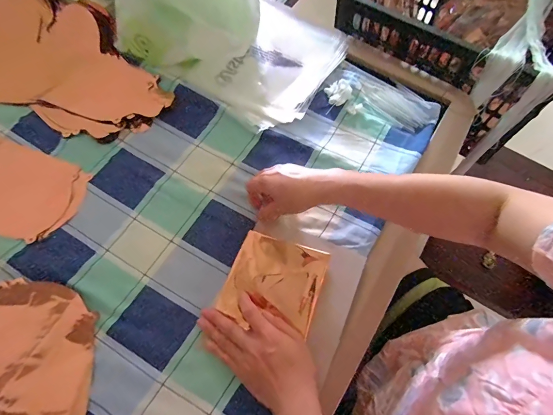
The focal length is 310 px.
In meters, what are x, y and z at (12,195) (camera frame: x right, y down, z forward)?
(-0.385, -0.017, 0.488)

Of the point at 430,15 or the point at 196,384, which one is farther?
the point at 430,15

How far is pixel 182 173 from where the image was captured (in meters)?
0.497

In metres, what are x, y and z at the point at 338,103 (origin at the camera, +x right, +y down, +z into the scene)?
(0.107, -0.178, 0.522)

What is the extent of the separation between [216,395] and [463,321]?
38.9 centimetres

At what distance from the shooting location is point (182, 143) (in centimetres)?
51.7

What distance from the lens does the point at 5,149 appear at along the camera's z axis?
527 mm

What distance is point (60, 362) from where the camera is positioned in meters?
0.398

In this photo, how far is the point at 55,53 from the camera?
60.4 cm

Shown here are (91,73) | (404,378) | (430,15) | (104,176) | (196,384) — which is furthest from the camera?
(430,15)

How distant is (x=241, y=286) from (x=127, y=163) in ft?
0.888

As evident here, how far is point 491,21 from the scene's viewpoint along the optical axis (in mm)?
617

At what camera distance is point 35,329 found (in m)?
0.417

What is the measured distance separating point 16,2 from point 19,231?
0.500m

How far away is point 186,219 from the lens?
468 millimetres

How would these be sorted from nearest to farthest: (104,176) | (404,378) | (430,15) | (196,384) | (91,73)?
(196,384) → (404,378) → (104,176) → (91,73) → (430,15)

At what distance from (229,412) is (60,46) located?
0.681m

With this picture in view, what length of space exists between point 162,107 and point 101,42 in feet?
0.624

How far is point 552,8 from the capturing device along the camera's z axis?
0.580 metres

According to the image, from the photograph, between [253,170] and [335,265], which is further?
[253,170]

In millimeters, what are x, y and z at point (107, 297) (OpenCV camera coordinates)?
(-220, 118, 427)

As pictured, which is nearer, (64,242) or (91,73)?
(64,242)

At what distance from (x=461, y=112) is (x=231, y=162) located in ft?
1.364
